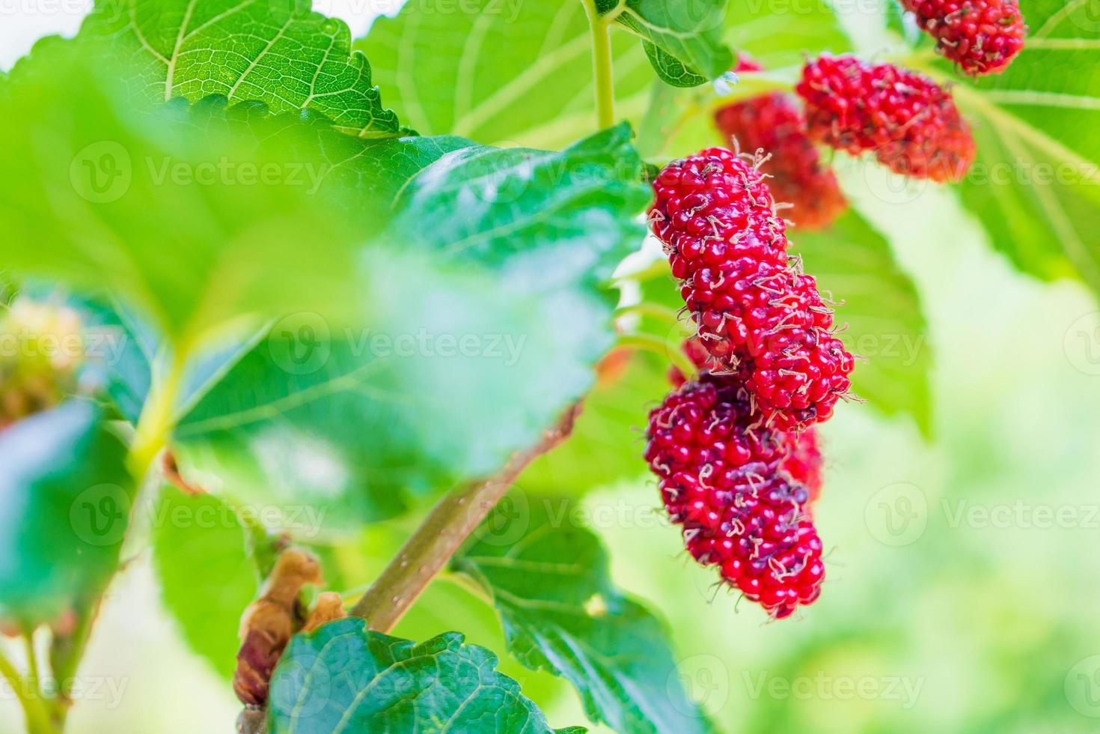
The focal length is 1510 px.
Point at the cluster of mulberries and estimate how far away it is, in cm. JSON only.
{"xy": [744, 383], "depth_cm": 15.5}
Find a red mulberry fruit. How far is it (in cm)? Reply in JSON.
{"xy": [749, 288], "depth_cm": 14.9}
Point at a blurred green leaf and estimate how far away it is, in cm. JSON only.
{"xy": [432, 340], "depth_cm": 11.7}
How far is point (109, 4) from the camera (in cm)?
14.4
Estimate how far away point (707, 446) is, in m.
0.160
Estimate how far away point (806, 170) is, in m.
0.209
